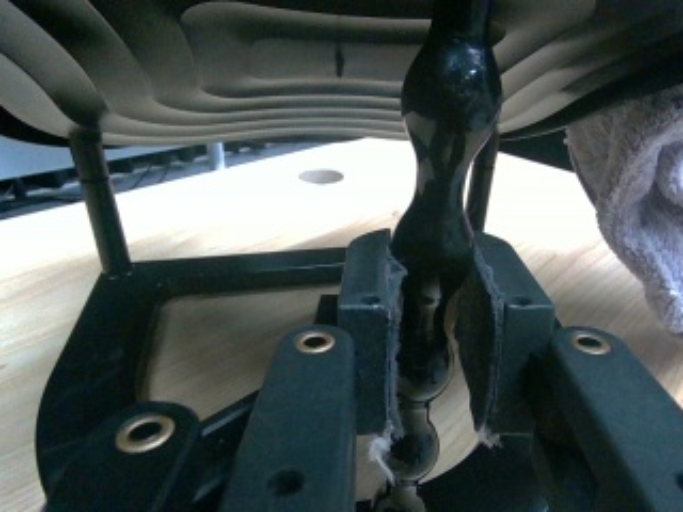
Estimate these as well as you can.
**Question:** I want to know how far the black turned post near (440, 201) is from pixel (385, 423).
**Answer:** 41 mm.

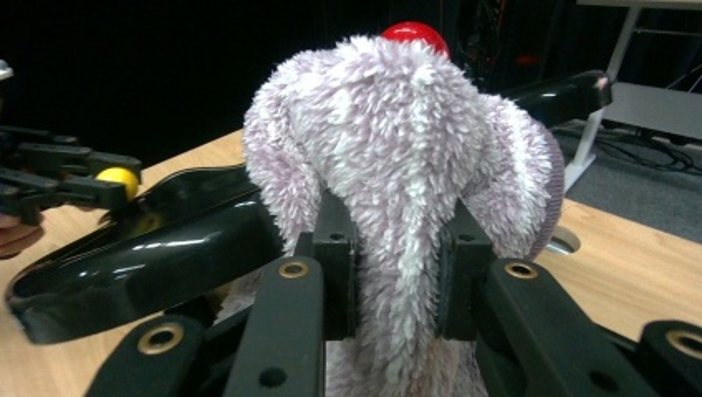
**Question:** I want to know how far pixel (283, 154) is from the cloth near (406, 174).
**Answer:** 40 mm.

